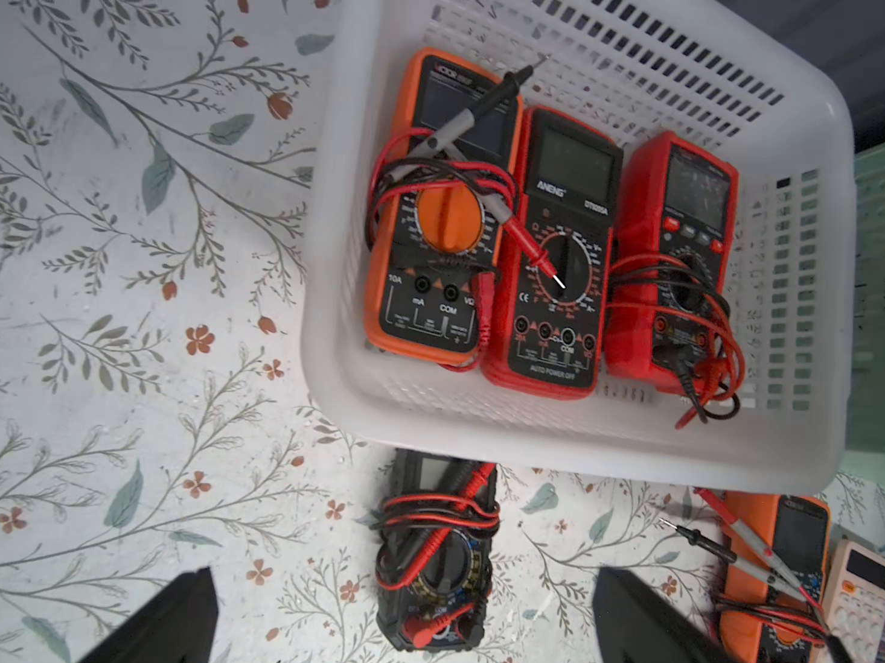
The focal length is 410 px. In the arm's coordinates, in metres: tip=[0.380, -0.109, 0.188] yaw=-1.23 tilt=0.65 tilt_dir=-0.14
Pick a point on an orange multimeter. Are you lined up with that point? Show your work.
Orange multimeter: at (792, 521)
Going straight down, the gripper lands at: (308, 476)
Gap right in the image: about 0.395 m
Gap up in the image: about -0.052 m
Image right, in the arm's axes = (cos(yaw), sin(yaw)) = (cos(-1.23), sin(-1.23)) = (0.334, -0.942)
Image up, in the arm's axes = (-sin(yaw), cos(yaw)) = (0.942, 0.334)
Move = gap right * image right + gap up * image up = 0.395 * (0.334, -0.942) + (-0.052) * (0.942, 0.334) = (0.083, -0.389) m
Target = tip + move = (0.380, -0.109) + (0.083, -0.389) = (0.463, -0.498) m
Distance to move = sqrt(0.083^2 + (-0.389)^2) = 0.398 m
Lined up (within 0.02 m)? 0.398 >= 0.02, so no
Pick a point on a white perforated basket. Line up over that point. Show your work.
White perforated basket: at (651, 66)
Going straight down, the gripper lands at: (308, 476)
Gap right in the image: about 0.211 m
Gap up in the image: about 0.251 m
Image right, in the arm's axes = (cos(yaw), sin(yaw)) = (cos(-1.23), sin(-1.23)) = (0.334, -0.942)
Image up, in the arm's axes = (-sin(yaw), cos(yaw)) = (0.942, 0.334)
Move = gap right * image right + gap up * image up = 0.211 * (0.334, -0.942) + 0.251 * (0.942, 0.334) = (0.307, -0.115) m
Target = tip + move = (0.380, -0.109) + (0.307, -0.115) = (0.687, -0.224) m
Distance to move = sqrt(0.307^2 + (-0.115)^2) = 0.328 m
Lined up before moving (within 0.02 m)? 0.328 >= 0.02, so no
